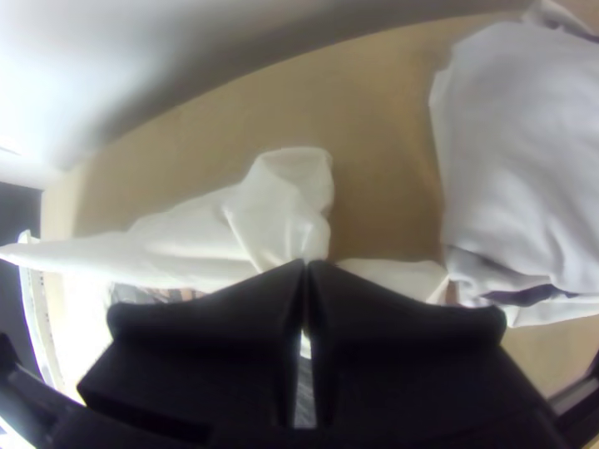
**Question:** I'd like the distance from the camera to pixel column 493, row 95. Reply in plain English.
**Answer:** Relative to the camera, pixel column 493, row 95 sits at a depth of 13.0 cm.

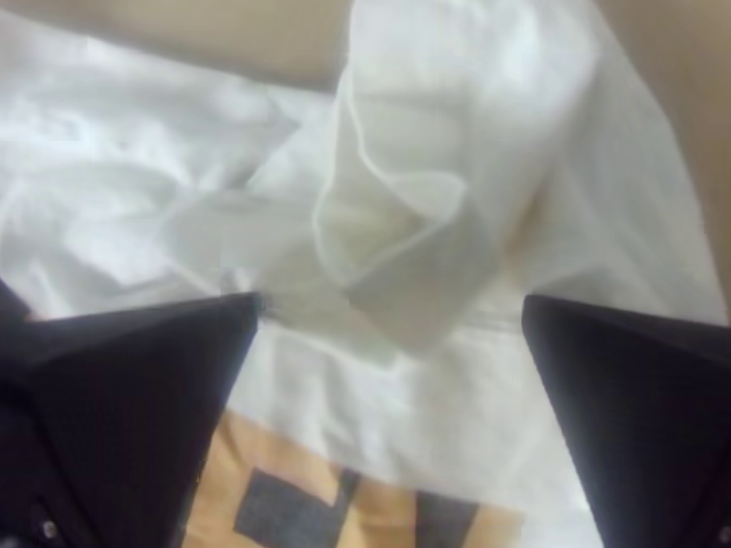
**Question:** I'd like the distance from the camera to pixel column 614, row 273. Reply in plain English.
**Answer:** Relative to the camera, pixel column 614, row 273 sits at a depth of 13.3 cm.

